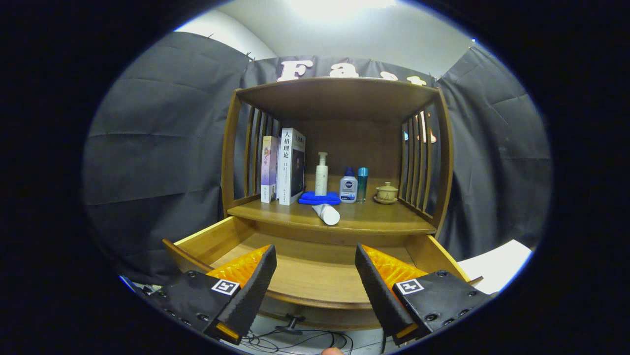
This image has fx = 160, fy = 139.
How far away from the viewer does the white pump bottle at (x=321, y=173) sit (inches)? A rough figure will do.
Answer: 22 in
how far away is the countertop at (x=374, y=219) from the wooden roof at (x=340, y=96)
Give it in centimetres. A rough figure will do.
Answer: 40 cm
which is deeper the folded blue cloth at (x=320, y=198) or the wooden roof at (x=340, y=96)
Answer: The folded blue cloth
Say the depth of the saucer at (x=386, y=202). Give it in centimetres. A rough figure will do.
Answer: 53 cm
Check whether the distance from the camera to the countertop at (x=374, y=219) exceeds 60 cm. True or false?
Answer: False
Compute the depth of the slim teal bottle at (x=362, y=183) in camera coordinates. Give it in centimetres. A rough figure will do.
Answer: 55 cm
